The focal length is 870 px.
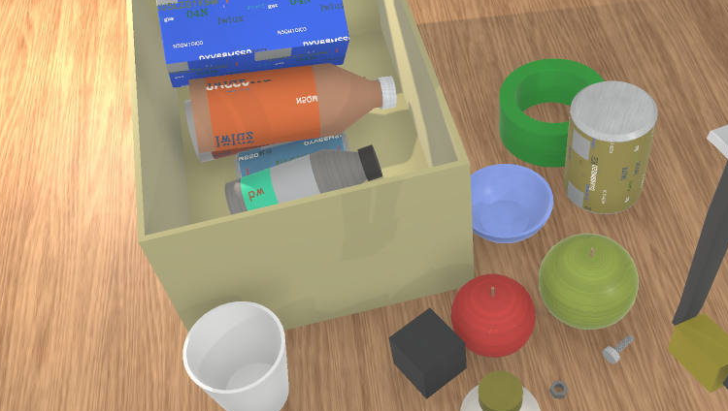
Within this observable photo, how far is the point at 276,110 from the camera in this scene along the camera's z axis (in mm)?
778

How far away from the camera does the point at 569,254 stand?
0.717 metres

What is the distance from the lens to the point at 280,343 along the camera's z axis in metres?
0.716

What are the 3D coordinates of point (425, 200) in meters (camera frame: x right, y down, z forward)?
(0.049, -0.004, 0.688)

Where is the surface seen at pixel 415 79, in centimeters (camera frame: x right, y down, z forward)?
(4.9, -12.0, 82.3)

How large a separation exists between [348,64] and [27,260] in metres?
0.411

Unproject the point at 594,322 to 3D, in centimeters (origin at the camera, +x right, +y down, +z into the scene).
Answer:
(18.9, 9.6, 71.4)

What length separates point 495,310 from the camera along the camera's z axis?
2.309ft

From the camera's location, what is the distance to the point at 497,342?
2.317 ft

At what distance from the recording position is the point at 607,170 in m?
0.774

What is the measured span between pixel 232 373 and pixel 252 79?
0.265 metres

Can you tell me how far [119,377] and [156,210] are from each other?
16.8 centimetres

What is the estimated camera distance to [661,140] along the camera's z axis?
2.875ft

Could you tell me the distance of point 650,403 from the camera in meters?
0.706

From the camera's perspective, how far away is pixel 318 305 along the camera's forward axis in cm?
77.1

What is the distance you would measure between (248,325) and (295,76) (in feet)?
0.752

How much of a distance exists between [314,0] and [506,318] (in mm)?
329
